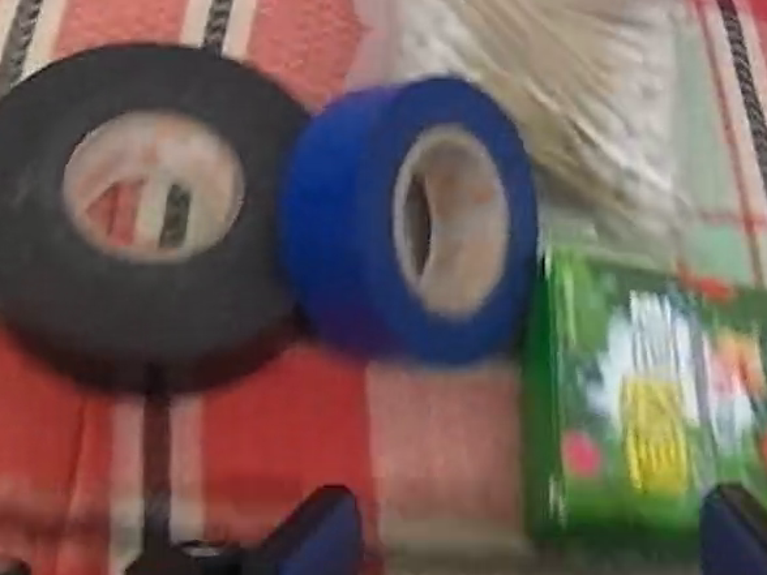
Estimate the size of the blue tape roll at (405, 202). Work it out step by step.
True size ≈ 5.1 cm
Opposite edges: (407, 84), (407, 357)
Size in the image = 357 - 84 = 273 px
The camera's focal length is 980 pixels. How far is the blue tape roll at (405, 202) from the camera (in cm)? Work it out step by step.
Depth = focal length * true size / size in the image = 980 * 5.1 / 273 = 18.3 cm
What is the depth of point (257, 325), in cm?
17.3
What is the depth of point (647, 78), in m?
0.235
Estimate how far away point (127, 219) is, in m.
0.191
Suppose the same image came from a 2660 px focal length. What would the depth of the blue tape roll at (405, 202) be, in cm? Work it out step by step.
Depth = focal length * true size / size in the image = 2660 * 5.1 / 273 = 49.7 cm
